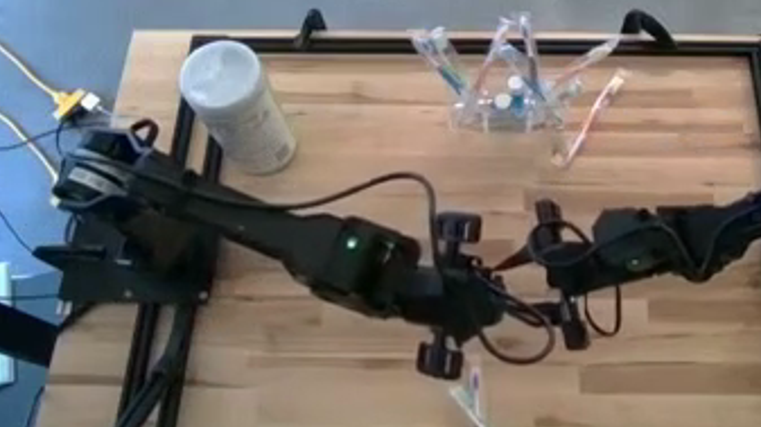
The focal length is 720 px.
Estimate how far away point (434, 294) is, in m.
0.630
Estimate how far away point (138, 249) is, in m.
0.882
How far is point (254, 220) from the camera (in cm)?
64.8
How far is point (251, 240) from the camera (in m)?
0.642
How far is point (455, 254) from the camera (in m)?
0.794
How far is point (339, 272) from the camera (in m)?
0.644
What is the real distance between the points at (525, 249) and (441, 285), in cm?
26.9
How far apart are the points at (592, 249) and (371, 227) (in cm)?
29.4
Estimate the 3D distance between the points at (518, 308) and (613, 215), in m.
0.184
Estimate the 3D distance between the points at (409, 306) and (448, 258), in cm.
13.9
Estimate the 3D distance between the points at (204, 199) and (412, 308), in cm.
21.0
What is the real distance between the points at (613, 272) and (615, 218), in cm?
9.2
